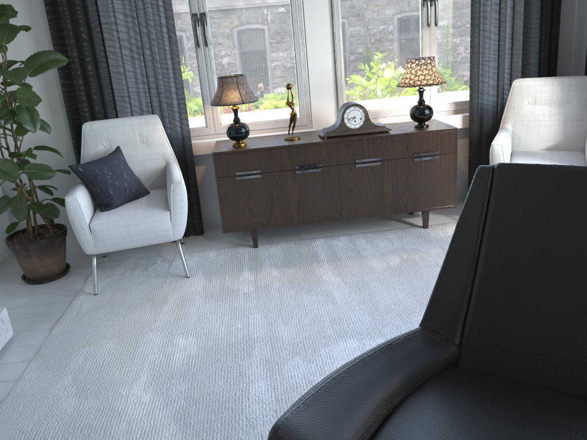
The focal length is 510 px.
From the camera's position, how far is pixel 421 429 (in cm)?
105

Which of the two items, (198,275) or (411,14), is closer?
(198,275)

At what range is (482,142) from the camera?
130 inches

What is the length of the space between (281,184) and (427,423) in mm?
1946

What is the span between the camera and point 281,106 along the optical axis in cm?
328

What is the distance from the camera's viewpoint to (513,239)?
1221mm

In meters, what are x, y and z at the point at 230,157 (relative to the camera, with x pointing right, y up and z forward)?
(-0.35, 0.24, 2.83)

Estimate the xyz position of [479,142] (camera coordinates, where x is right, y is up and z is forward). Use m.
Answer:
(1.22, 0.37, 3.33)

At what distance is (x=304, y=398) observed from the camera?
1060 mm

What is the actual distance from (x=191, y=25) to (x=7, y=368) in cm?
210

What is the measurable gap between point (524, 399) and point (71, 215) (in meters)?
2.13

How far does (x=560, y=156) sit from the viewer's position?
2921mm

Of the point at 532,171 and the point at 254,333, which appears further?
the point at 254,333

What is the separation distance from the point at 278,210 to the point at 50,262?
4.24 ft

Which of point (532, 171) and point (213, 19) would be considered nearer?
point (532, 171)

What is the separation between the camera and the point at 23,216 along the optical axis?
2580 millimetres

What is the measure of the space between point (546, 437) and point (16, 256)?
2.67 metres

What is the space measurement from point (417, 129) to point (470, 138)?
1.78ft

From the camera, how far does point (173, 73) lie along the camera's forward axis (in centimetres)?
305

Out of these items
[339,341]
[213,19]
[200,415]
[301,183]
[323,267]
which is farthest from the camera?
[213,19]

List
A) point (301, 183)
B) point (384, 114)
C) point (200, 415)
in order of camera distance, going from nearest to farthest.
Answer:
point (200, 415) < point (301, 183) < point (384, 114)

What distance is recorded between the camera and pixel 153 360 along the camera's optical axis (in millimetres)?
1999

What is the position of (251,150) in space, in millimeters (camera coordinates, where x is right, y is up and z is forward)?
(-235, 271, 2831)
